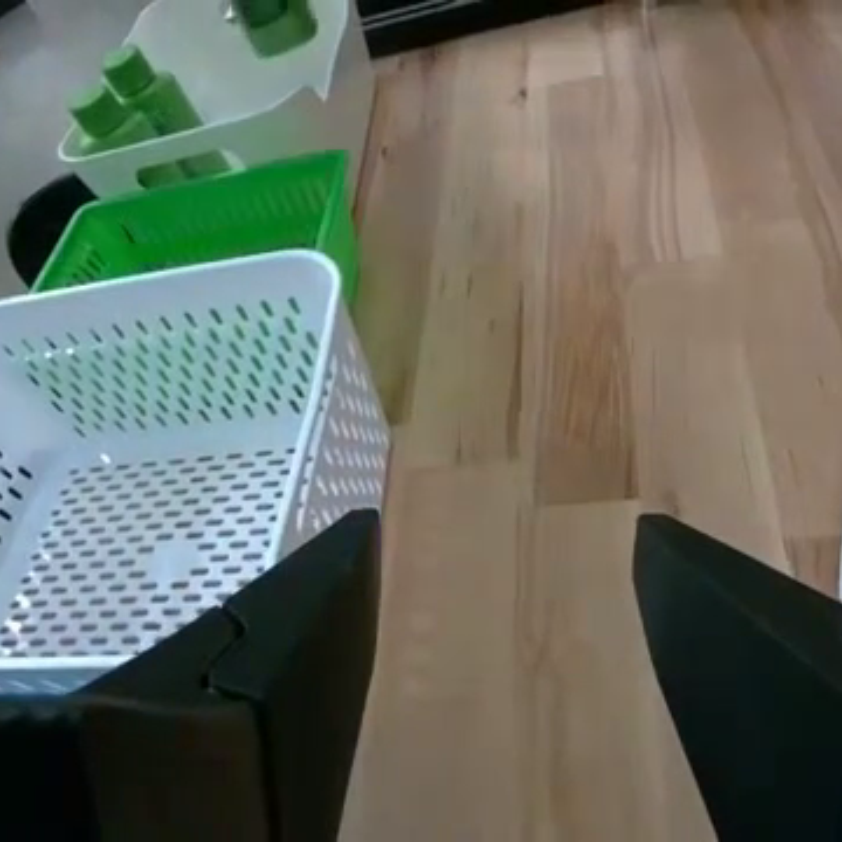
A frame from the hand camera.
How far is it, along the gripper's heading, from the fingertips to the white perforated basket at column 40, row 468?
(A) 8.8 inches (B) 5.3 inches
(A)
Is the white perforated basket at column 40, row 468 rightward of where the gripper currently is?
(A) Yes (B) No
(B)
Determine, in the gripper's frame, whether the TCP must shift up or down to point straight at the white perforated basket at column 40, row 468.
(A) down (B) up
(A)
